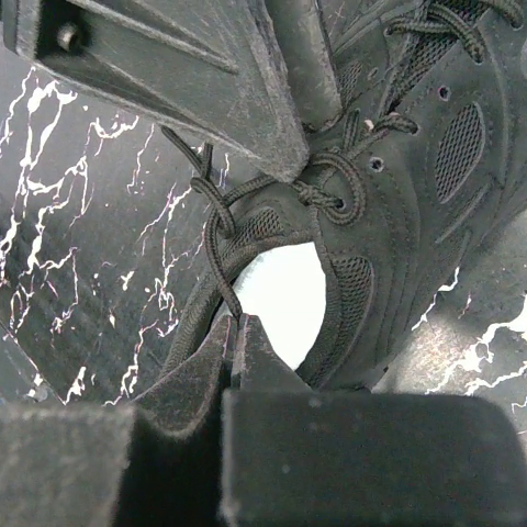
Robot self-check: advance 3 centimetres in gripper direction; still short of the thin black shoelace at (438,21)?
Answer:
Yes.
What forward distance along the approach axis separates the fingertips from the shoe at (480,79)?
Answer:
Approximately 5.4 centimetres.
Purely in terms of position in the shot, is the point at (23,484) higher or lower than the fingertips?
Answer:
Lower.
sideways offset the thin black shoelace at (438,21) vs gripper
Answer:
Right 6.3 centimetres.
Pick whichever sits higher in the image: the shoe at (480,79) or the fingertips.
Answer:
The shoe at (480,79).
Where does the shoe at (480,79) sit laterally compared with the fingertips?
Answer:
Right 7.5 centimetres.
